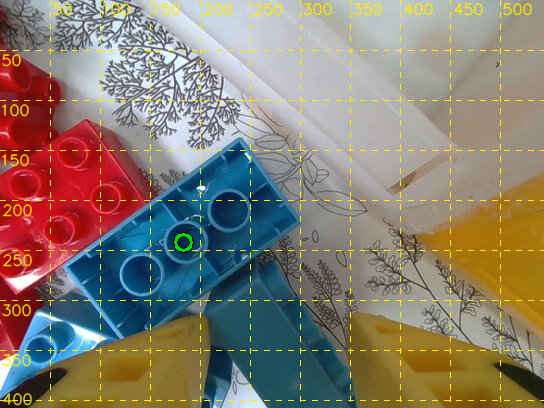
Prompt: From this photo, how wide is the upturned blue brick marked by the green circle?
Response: Approximately 31 mm.

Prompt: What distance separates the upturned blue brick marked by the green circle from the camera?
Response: Approximately 101 mm.

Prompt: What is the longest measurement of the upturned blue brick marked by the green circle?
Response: Approximately 63 mm.

